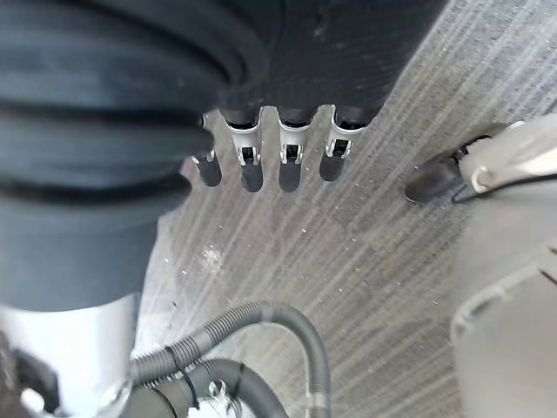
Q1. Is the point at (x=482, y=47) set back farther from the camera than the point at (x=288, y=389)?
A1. nope

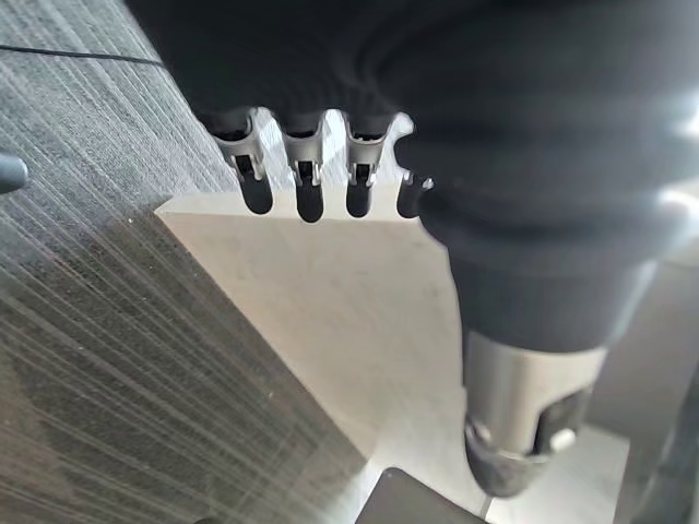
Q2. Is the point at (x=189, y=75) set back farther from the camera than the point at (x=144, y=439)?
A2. nope

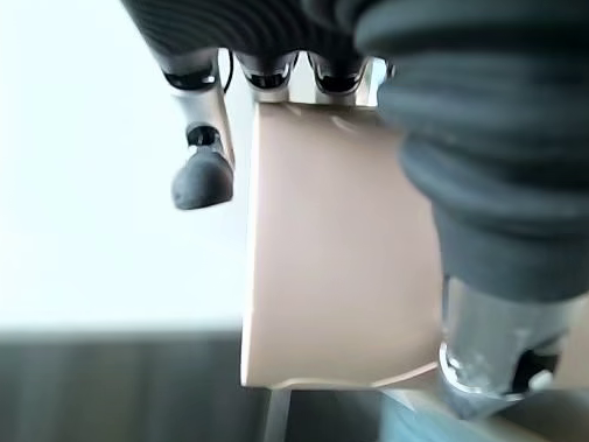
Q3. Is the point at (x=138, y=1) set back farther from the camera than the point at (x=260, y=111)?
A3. nope

